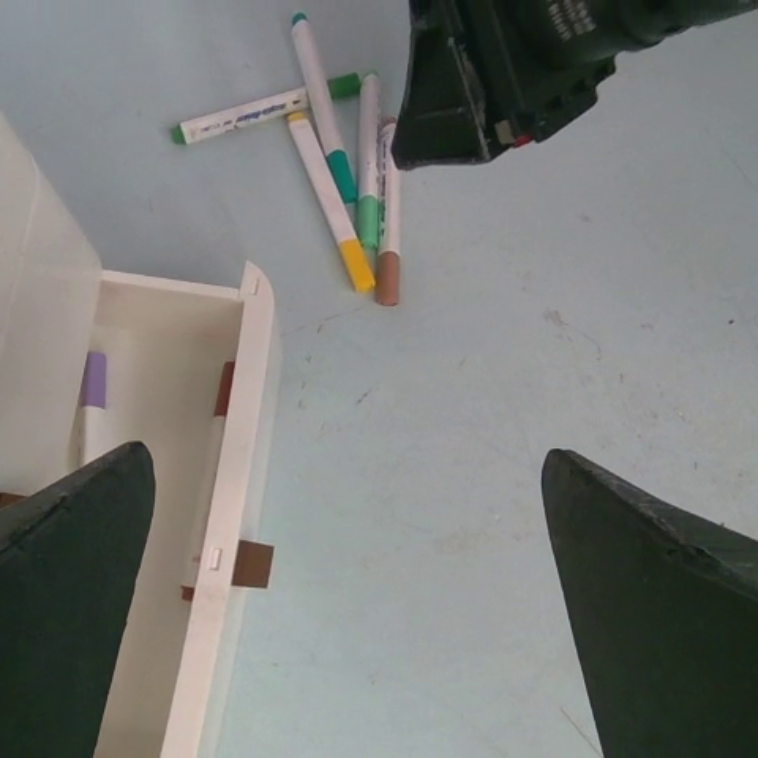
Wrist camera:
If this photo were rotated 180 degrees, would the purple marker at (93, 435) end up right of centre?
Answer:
Yes.
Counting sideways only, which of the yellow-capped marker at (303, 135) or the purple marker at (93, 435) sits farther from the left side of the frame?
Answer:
The yellow-capped marker.
